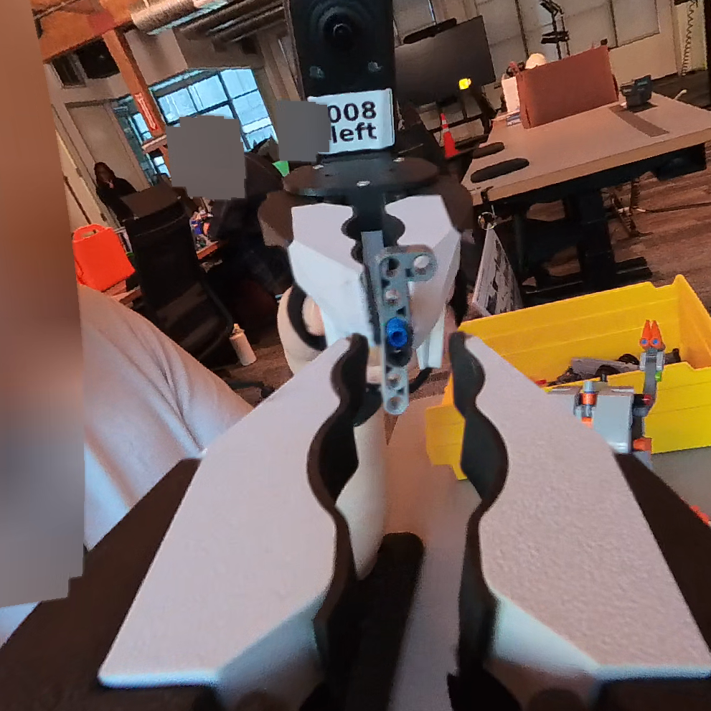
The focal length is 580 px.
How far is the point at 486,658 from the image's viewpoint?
7.5 cm

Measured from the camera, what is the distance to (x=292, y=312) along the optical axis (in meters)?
0.256

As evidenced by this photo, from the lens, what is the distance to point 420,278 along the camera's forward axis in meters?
0.153

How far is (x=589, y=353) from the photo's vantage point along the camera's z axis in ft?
2.291

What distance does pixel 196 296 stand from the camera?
2.895 meters

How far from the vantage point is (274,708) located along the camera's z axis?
0.193 feet

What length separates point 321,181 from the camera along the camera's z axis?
26.9cm

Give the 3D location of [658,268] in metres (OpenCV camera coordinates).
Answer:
(1.516, -0.425, 2.731)

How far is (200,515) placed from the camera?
0.085 meters

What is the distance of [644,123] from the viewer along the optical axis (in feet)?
5.852

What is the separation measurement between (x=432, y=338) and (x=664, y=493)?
14.2 centimetres

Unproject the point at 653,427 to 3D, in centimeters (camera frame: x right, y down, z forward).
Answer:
(28.6, 6.9, 51.6)

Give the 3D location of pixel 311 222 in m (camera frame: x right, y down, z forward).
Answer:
(-0.015, -0.052, 0.235)
